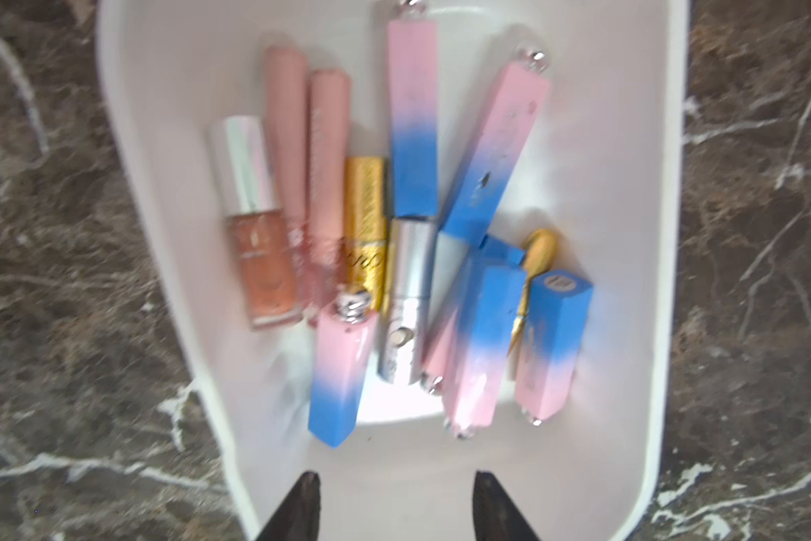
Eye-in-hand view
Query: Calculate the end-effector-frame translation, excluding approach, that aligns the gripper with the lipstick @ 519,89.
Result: Go 50 mm right and 93 mm up.
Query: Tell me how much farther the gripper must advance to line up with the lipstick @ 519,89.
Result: 99 mm or so.
